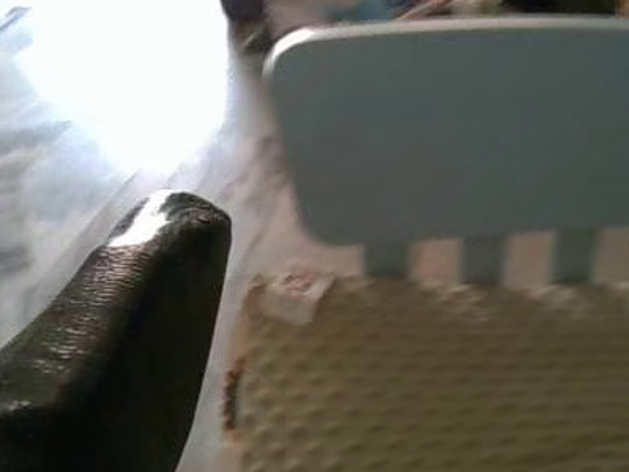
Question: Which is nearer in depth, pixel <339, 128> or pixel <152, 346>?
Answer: pixel <152, 346>

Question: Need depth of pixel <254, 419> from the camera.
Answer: 506 mm

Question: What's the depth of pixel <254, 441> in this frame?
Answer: 495 mm

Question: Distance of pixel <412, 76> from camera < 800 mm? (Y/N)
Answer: Y

